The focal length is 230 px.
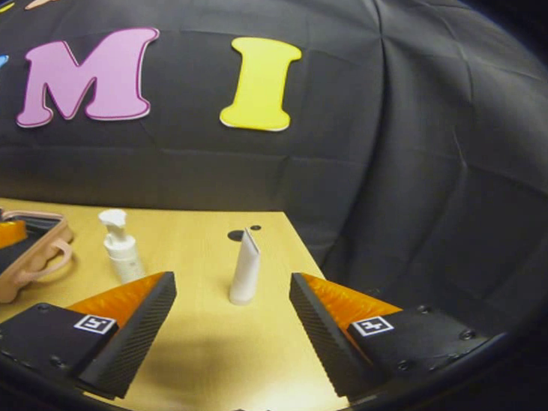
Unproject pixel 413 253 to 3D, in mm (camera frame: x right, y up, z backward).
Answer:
(454, -166, -586)

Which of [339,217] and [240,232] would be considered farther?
[339,217]

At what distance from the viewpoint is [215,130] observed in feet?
1.529

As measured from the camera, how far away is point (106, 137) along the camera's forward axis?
38.6 centimetres

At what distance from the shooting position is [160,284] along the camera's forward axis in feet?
0.374

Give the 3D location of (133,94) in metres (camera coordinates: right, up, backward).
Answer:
(-0.281, 0.269, -0.349)

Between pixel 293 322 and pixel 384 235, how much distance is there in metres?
0.503

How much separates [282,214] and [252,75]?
423 mm

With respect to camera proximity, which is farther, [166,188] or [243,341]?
[166,188]

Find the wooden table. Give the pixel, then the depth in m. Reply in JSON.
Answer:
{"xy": [200, 364], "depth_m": 0.194}

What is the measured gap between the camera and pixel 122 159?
433 millimetres

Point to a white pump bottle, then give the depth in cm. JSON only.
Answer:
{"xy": [121, 252], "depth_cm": 24.0}

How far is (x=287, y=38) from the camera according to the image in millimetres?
378

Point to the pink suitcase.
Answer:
[31, 256]

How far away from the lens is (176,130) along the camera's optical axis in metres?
0.438

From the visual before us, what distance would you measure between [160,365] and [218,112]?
1.724ft

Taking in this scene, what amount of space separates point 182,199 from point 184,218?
5.8 centimetres

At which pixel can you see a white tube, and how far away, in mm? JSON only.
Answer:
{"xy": [245, 273], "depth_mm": 274}

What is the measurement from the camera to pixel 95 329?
0.051 meters

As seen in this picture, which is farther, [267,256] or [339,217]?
[339,217]

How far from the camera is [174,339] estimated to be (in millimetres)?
221
